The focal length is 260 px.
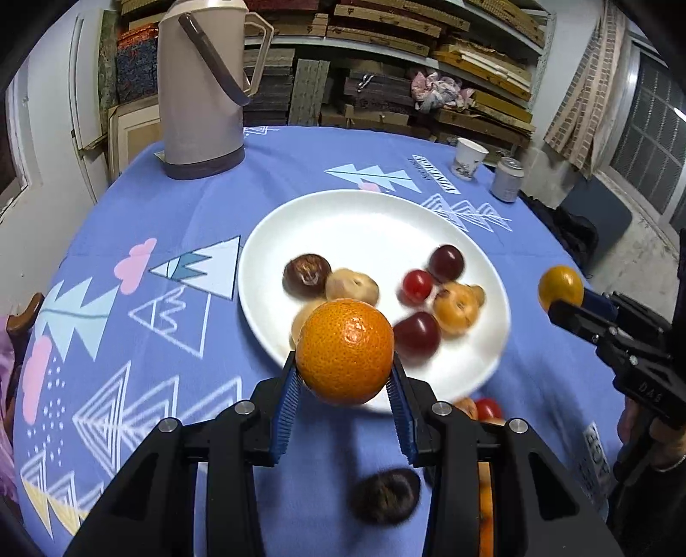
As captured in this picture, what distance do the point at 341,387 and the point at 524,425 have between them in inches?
2.61

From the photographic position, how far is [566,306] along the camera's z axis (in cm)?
12.5

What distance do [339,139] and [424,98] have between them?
929 millimetres

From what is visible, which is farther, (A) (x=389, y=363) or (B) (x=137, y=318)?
(B) (x=137, y=318)

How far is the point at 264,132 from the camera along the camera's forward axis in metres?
0.502

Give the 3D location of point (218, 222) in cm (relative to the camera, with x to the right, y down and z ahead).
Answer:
(-15.6, -8.6, 29.3)

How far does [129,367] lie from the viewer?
0.533 feet

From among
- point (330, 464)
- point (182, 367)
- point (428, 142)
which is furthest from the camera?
point (428, 142)

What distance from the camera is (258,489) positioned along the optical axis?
132 mm

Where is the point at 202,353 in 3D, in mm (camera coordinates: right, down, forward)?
(-115, 50, 188)

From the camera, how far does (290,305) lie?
0.223 meters

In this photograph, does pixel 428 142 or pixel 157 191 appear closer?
pixel 157 191

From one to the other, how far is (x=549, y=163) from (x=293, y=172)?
1.705 m

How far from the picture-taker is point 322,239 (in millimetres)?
283

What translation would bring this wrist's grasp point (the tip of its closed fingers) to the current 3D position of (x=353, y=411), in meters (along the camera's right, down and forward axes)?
(0.007, 0.053, 0.050)

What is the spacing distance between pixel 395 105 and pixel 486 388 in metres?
1.447

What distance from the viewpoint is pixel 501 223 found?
0.409 meters

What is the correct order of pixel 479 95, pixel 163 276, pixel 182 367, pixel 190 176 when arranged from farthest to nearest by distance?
pixel 479 95, pixel 190 176, pixel 163 276, pixel 182 367

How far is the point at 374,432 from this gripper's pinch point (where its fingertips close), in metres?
0.082

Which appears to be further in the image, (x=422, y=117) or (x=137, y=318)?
(x=422, y=117)

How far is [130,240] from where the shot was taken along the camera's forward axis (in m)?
0.252

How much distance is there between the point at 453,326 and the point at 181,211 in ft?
1.169

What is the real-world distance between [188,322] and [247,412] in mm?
168

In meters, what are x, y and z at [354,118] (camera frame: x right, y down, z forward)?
(0.057, -0.918, 1.182)

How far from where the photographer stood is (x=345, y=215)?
0.305m

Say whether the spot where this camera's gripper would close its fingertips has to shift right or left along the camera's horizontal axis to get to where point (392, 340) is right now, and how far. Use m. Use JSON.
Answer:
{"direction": "right", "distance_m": 0.021}

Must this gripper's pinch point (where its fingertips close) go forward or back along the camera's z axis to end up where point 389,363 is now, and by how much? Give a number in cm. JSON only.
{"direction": "back", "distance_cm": 2.7}
